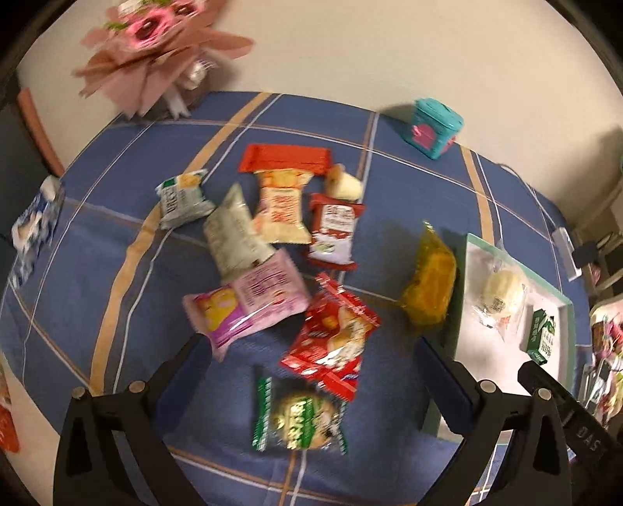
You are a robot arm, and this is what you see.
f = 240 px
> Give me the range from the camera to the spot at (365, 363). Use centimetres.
About 19.9 centimetres
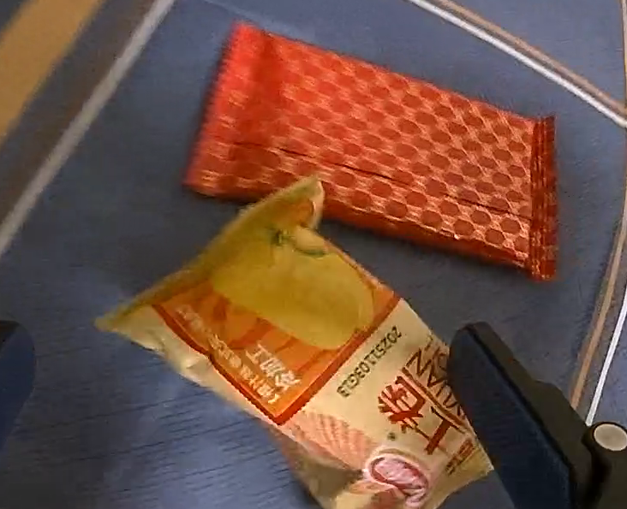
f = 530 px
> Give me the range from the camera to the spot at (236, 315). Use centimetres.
About 11.3 centimetres
